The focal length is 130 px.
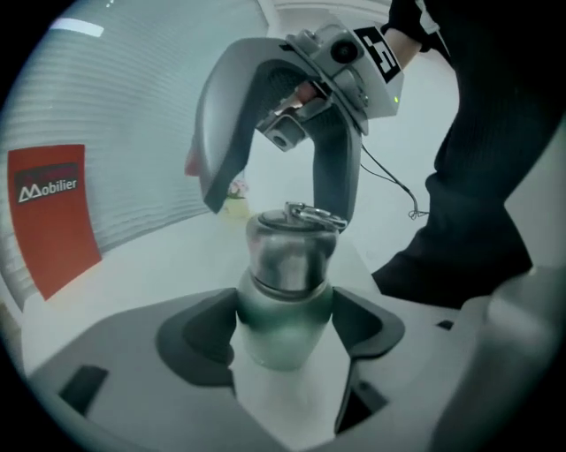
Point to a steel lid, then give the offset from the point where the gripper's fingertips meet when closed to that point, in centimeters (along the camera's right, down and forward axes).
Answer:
[289,247], offset (-0.6, -4.4, -5.8)

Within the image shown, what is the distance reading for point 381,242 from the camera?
0.962 m

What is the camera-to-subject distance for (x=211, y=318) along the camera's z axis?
0.171ft

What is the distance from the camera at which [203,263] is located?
0.234 meters

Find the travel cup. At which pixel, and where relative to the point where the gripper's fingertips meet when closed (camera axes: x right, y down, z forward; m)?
[284,322], offset (-0.008, -0.002, -0.049)

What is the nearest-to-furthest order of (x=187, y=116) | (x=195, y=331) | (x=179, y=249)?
(x=195, y=331) < (x=179, y=249) < (x=187, y=116)

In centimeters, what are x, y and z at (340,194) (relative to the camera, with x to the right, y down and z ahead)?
(3.8, -2.0, 8.4)

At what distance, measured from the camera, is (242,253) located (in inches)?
11.35

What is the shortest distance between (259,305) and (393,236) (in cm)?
127.8

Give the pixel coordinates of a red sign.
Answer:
(53, 217)

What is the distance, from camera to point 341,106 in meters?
0.072

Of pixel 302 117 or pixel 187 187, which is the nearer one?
pixel 302 117

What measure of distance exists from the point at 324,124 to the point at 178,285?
0.917 feet

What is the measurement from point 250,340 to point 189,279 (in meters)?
0.179

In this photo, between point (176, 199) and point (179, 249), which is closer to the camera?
point (179, 249)

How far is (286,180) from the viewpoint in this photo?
89.3 centimetres

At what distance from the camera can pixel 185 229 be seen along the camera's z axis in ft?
1.196

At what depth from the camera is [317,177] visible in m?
0.098

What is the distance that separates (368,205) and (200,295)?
3.498ft

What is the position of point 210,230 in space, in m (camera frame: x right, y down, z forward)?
(-0.229, 0.018, 0.378)
